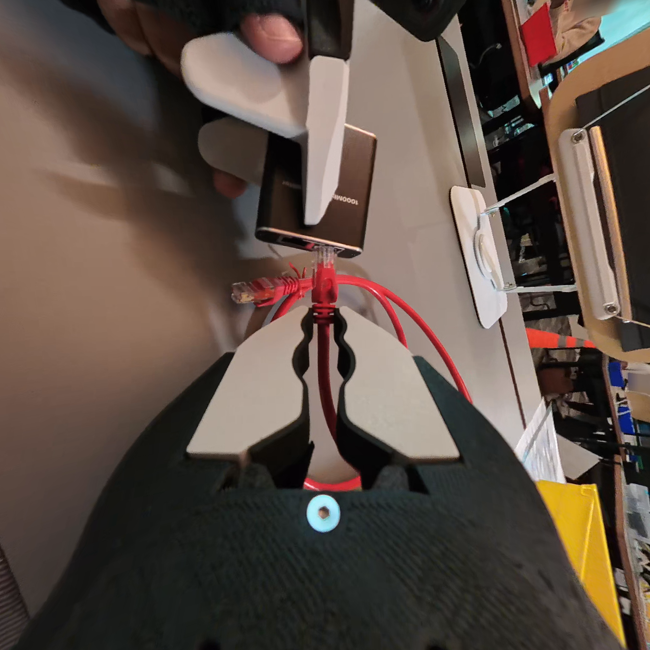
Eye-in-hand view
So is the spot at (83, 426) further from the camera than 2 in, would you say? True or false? true
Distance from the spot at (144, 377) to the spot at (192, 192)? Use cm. 10.0 cm
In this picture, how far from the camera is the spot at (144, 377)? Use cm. 12.4 cm
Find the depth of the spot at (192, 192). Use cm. 14.9 cm
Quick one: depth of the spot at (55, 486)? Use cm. 10.1 cm
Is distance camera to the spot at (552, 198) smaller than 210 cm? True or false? true
